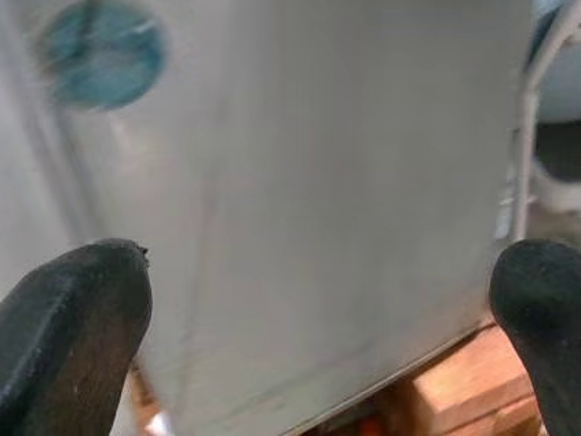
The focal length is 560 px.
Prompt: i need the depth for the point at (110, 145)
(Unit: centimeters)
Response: 39.2

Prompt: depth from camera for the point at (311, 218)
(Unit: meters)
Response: 0.517

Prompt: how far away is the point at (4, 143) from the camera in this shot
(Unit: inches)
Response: 33.2

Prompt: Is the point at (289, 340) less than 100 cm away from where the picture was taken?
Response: yes

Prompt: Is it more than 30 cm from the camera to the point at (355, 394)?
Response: yes

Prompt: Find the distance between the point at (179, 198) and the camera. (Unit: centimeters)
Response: 43.9

